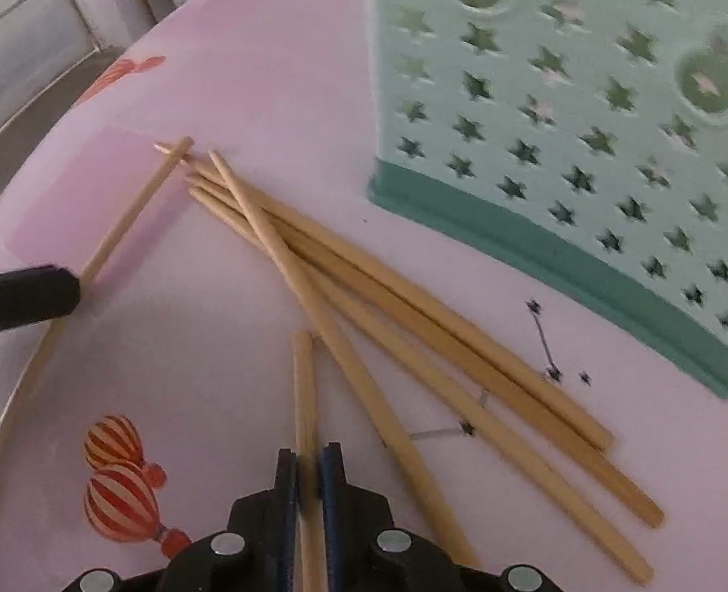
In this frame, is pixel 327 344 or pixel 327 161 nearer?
pixel 327 344

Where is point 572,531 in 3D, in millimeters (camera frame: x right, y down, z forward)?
(75, 76, 116)

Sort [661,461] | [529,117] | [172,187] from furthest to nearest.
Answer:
[172,187], [661,461], [529,117]

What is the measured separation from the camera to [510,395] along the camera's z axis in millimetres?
136

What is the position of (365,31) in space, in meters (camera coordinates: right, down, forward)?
(0.007, -0.185, 0.254)

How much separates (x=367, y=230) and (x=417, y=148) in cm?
4.5

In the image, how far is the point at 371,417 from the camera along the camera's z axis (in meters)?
0.13

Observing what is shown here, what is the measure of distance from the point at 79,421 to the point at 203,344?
61 mm

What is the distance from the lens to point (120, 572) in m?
0.11

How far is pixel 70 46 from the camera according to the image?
1149 millimetres

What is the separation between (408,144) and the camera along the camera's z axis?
0.14 m

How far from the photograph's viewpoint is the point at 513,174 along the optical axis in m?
0.12

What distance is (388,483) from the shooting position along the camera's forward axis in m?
0.13

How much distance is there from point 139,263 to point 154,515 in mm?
107

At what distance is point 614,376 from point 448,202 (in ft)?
0.30

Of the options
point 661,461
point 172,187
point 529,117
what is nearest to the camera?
point 529,117

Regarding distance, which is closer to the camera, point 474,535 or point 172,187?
point 474,535

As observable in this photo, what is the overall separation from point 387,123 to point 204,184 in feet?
0.31

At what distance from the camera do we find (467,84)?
10.4 centimetres

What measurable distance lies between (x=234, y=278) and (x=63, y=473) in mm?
106

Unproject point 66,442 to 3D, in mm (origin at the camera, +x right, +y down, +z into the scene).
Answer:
(-117, 55, 130)

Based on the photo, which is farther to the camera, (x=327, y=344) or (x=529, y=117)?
(x=327, y=344)

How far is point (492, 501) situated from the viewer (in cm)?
12.2
